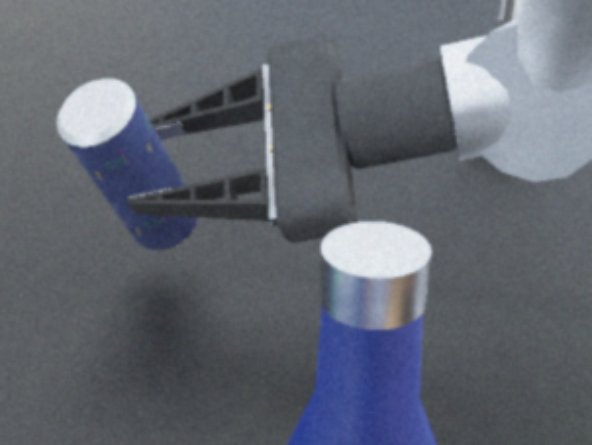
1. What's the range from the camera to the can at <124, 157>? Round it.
58 centimeters
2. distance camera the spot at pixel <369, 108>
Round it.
58 centimeters
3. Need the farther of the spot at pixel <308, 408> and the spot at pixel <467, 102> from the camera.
the spot at pixel <467, 102>
